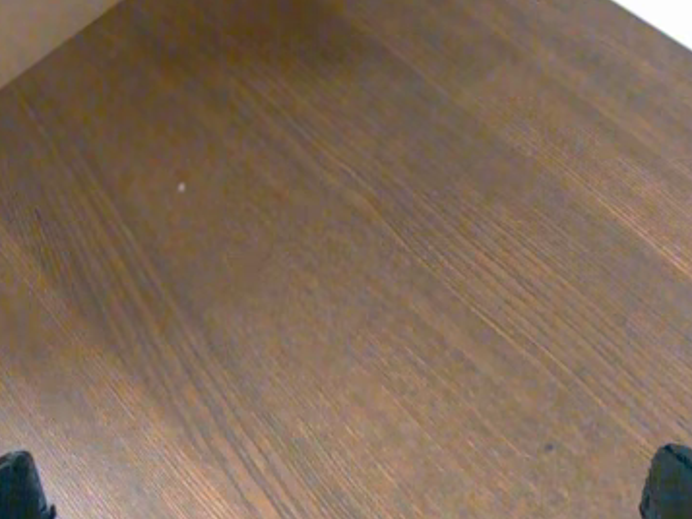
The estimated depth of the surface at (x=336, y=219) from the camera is 406mm.
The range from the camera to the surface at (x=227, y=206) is 415mm.
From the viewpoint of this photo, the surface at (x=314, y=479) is 343mm away.
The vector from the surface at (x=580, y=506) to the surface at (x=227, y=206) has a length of 275mm.
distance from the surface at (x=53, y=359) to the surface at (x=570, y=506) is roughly 308mm
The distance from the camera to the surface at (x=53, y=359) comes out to 380mm.
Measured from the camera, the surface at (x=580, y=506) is 330mm away.
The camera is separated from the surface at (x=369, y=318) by 378mm.
